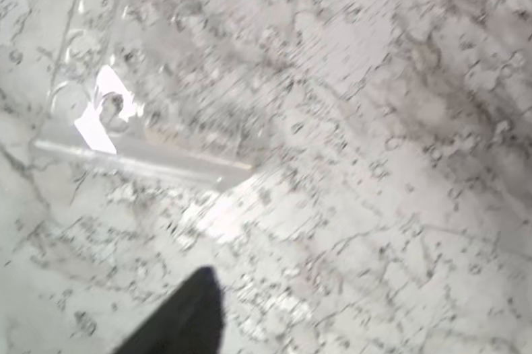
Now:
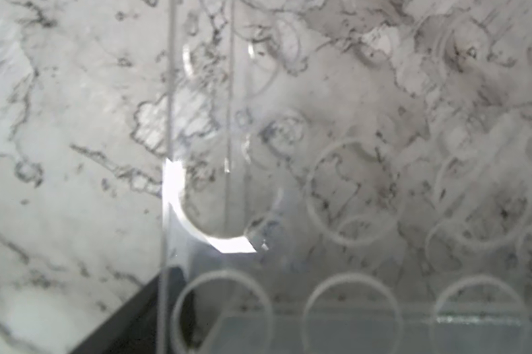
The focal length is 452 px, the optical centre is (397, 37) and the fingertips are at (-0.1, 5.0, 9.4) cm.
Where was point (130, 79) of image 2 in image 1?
[72, 21]
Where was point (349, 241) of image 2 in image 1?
[155, 112]
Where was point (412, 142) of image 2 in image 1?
[194, 71]
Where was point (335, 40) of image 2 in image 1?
[168, 17]
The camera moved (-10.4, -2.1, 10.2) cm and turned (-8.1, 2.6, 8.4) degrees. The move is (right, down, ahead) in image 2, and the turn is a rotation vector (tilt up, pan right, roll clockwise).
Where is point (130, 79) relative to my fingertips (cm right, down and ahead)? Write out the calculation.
Same point in image 1: (72, 21)
Lens distortion: small
With the camera's turn undone = (72, 21) rotated by (8.1, -2.6, -8.4) degrees = (34, 6)
Shift in x = 34 − 130 = -96 px
Pixels from centre = 34 − 397 = -363 px
Depth = (focal length × move right − pixels from centre × move ahead) / shift = (452 × (-10.4) − (-363) × 10.2) / (-96) = (-4700.8 − (-3702.6)) / (-96) = -998.2 / (-96) = 10.4 cm
Right of the camera = (x − centre x) × depth / focal length = (130 − 397) × 10.4 / 452 = -6.1 cm
Down from the camera = (y − centre y) × depth / focal length = (79 − 37) × 10.4 / 452 = 1.0 cm
From the fingertips = (right, down, depth) − fingertips = (-6.1, 1.0, 10.4) − (-0.1, 5.0, 9.4) = (-6.0, -4.0, 1.0) cm
Between the fingers? no
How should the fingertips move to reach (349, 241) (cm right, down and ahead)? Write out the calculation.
Same point in image 1: (155, 112)
Lens distortion: small
With the camera's turn undone = (155, 112) rotated by (8.1, -2.6, -8.4) degrees = (142, 85)
Shift in x = 142 − 349 = -207 px
Pixels from centre = 142 − 397 = -255 px
Depth = (focal length × move right − pixels from centre × move ahead) / shift = (452 × (-10.4) − (-255) × 10.2) / (-207) = (-4700.8 − (-2601)) / (-207) = -2099.8 / (-207) = 10.1 cm
Right of the camera ≈ -1.1 cm
Down from the camera ≈ 4.3 cm
From the fingertips = (right, down, depth) − fingertips = (-1.1, 4.3, 10.1) − (-0.1, 5.0, 9.4) = (-1.0, -0.7, 0.7) cm
Between the fingers? maybe
